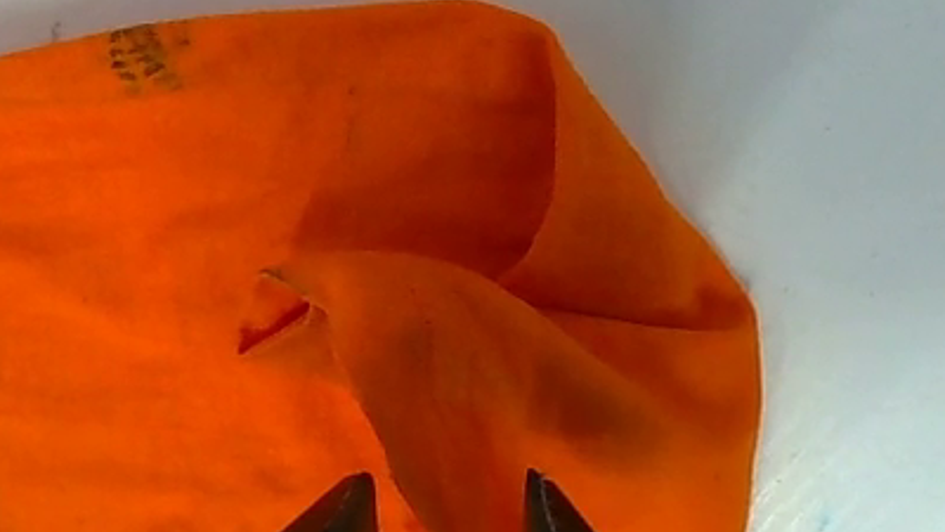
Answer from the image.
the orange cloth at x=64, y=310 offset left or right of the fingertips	Left: 71 millimeters
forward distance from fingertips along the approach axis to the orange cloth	37 millimeters
